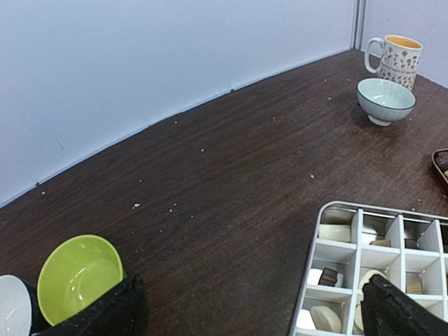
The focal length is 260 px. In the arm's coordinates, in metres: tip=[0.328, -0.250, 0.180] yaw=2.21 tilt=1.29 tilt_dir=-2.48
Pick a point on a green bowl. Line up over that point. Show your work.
Green bowl: at (84, 267)
Spot straight below the gripper: below the picture
Error right in the picture ≈ -0.215 m
Error up in the picture ≈ 0.065 m
Picture right, in the arm's axes = (cos(yaw), sin(yaw)) = (cos(2.21), sin(2.21)) = (-0.597, 0.803)
Picture up, in the arm's axes = (-sin(yaw), cos(yaw)) = (-0.803, -0.597)
Move = error right × picture right + error up × picture up = -0.215 × (-0.597, 0.803) + 0.065 × (-0.803, -0.597) = (0.076, -0.211) m
Target = tip + move = (0.328, -0.250) + (0.076, -0.211) = (0.404, -0.461) m
Length of the move = √(0.076² + (-0.211)²) = 0.224 m
Lined up already (within 0.02 m)? 0.224 ≥ 0.02, so no
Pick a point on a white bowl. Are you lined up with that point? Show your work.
White bowl: at (383, 108)
Spot straight below the gripper: below the picture
Error right in the picture ≈ 0.200 m
Error up in the picture ≈ 0.310 m
Picture right, in the arm's axes = (cos(yaw), sin(yaw)) = (cos(2.21), sin(2.21)) = (-0.597, 0.803)
Picture up, in the arm's axes = (-sin(yaw), cos(yaw)) = (-0.803, -0.597)
Move = error right × picture right + error up × picture up = 0.200 × (-0.597, 0.803) + 0.310 × (-0.803, -0.597) = (-0.368, -0.024) m
Target = tip + move = (0.328, -0.250) + (-0.368, -0.024) = (-0.040, -0.274) m
Length of the move = √((-0.368)² + (-0.024)²) = 0.369 m
Lined up (within 0.02 m)? 0.369 ≥ 0.02, so no
